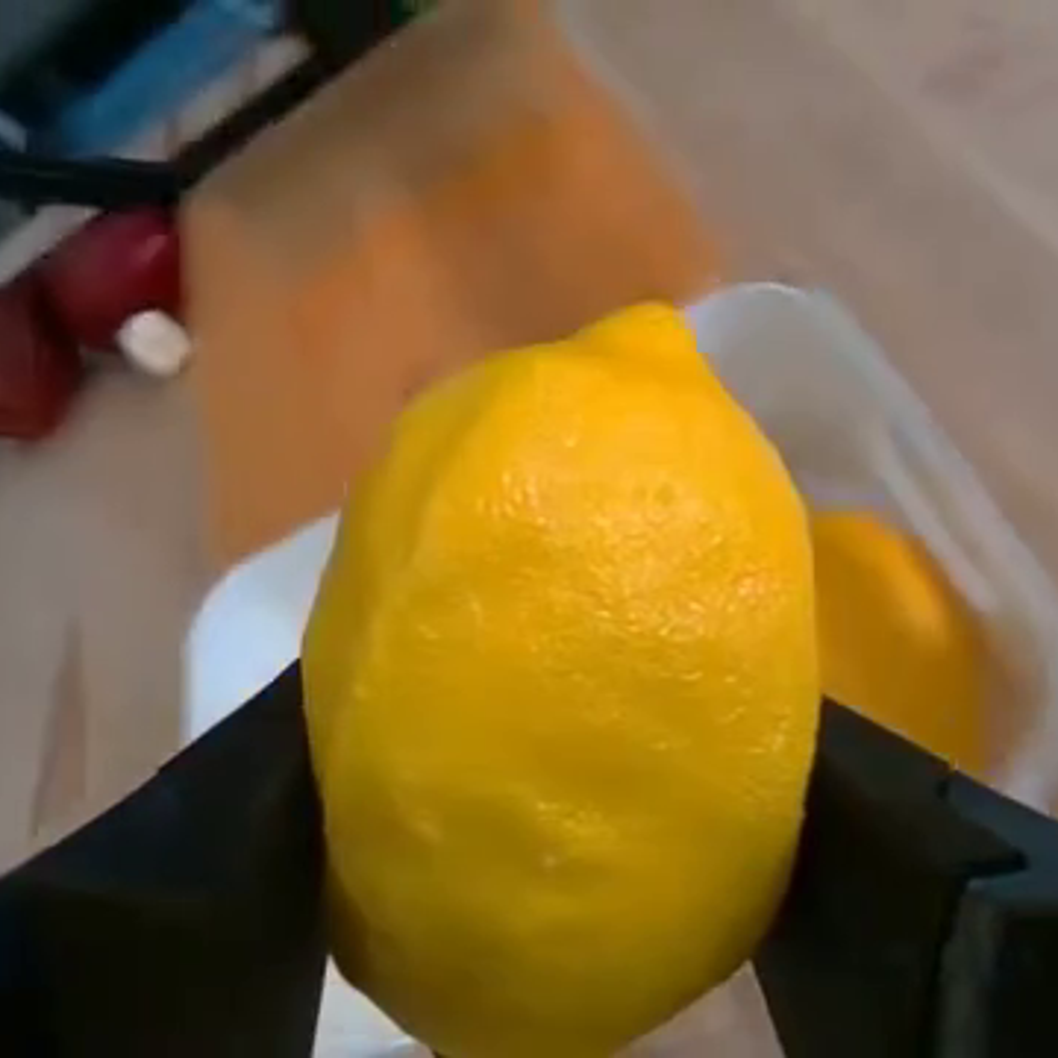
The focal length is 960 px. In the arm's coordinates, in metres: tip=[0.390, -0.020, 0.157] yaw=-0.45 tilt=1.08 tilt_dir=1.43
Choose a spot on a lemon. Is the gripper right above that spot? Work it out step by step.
Lemon: at (559, 650)
Going straight down, the gripper lands at: (554, 694)
Offset right in the picture ≈ 0.015 m
Offset up in the picture ≈ -0.014 m (measured parallel to the ground, though from here the point appears above the landing spot)
Picture right, in the arm's axes = (cos(yaw), sin(yaw)) = (cos(-0.45), sin(-0.45)) = (0.900, -0.435)
Picture up, in the arm's axes = (-sin(yaw), cos(yaw)) = (0.435, 0.900)
Move = offset right × picture right + offset up × picture up = 0.015 × (0.900, -0.435) + (-0.014) × (0.435, 0.900) = (0.007, -0.019) m
Goal = tip + move = (0.390, -0.020) + (0.007, -0.019) = (0.397, -0.039) m
Distance to move = √(0.007² + (-0.019)²) = 0.02025 m
Lined up (within 0.02 m)? 0.02025 ≥ 0.02, so no
